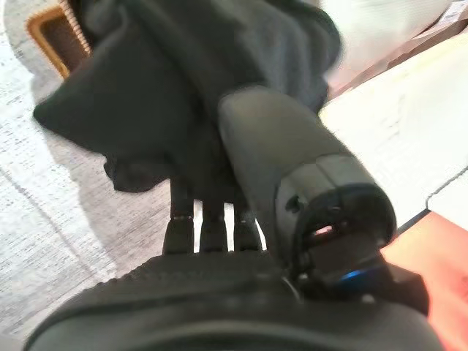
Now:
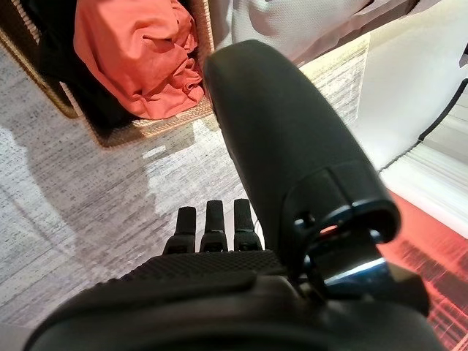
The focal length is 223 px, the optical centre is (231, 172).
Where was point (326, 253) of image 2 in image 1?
on the gripper
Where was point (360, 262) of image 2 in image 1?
on the gripper
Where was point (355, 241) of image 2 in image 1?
on the gripper
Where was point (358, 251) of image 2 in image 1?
on the gripper
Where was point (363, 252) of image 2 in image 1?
on the gripper
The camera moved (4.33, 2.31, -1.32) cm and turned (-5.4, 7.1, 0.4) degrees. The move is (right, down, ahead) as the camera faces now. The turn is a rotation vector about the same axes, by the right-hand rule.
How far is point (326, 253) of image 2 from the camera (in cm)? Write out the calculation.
Match in image 1: it moves with the camera, so can't triangulate
Estimated depth ≈ 5.6 cm
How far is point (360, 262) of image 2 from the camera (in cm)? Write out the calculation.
Match in image 1: it moves with the camera, so can't triangulate
Estimated depth ≈ 5.4 cm
